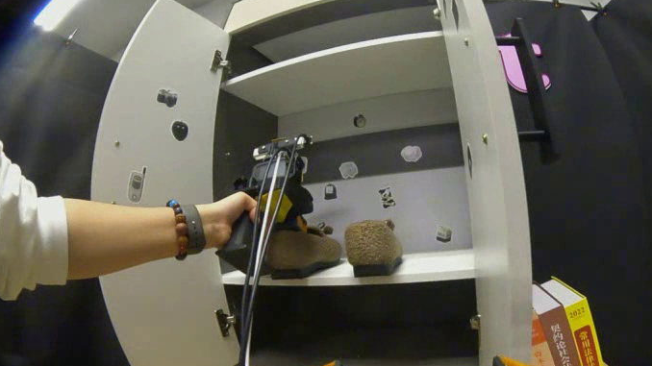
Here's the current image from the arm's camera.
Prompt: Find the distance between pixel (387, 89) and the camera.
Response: 74.4 cm

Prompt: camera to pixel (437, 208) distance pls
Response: 71.0 cm

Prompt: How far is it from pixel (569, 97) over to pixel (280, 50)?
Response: 82.1 cm

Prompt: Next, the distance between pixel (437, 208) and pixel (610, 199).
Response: 49.7 cm

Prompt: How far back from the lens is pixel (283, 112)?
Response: 85.3 cm

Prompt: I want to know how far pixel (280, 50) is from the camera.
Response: 75.5 cm

